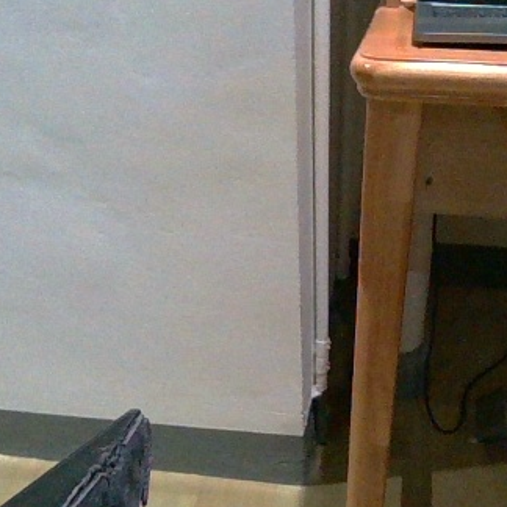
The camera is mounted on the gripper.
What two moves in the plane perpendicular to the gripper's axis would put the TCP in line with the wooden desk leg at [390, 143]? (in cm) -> 2.5 to the right and 4.7 down
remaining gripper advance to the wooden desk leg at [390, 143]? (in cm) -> 34.8
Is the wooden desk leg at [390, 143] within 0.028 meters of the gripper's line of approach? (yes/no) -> No
